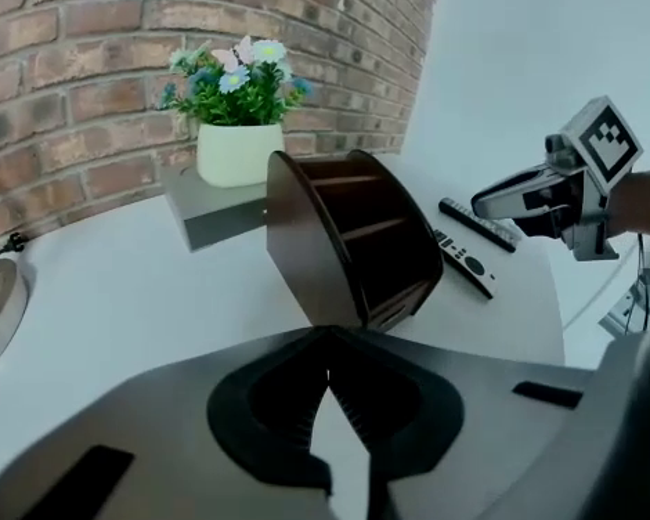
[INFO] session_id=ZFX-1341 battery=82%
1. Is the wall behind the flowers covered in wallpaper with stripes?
No, the wall behind the flowers is brick.
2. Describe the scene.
A dark wooden organizer with compartments stands on a white table, next to a pot of flowers on a gray box against a brick wall. Two remotes lie to the right, near another gripper with a black-and-white marker on it. The camera's own black gripper jaws are in the foreground.
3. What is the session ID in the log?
The session ID is ZFX-1341.
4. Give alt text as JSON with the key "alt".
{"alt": "Gripper view of a white table with a dark wooden organizer, potted flowers and remotes by a brick wall"}
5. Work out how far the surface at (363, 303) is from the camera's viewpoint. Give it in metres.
approximately 0.128 metres
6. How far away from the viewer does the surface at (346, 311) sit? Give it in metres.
approximately 0.139 metres
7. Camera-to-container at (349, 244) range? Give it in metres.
approximately 0.140 metres
